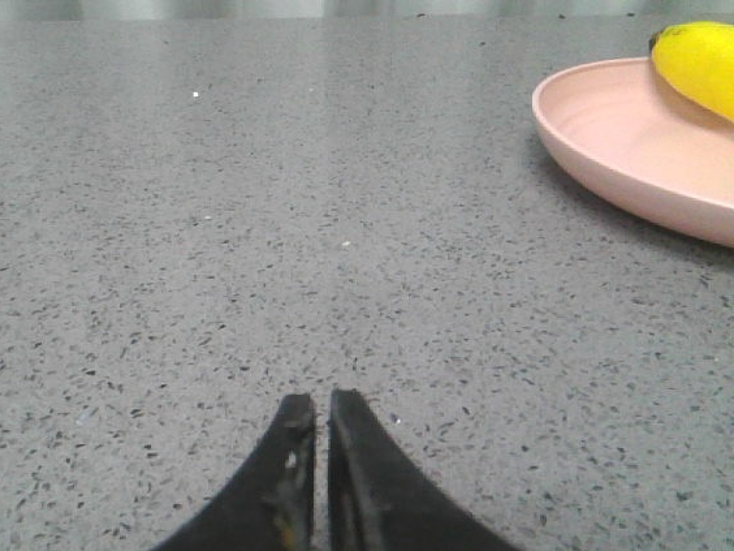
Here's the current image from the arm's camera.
Q1. Am I supposed to move up or down in my camera frame to point at the banana near (691, 55)? Tell me briefly.
A1. It's up.

Q2. Is the banana near (691, 55) to the gripper's left or to its right? Tell me briefly.
A2. Hmm, right.

Q3. How far in the gripper's pointing direction does the banana near (691, 55) lie beyond the fingertips? Tell me briefly.
A3. Approximately 0.251 metres.

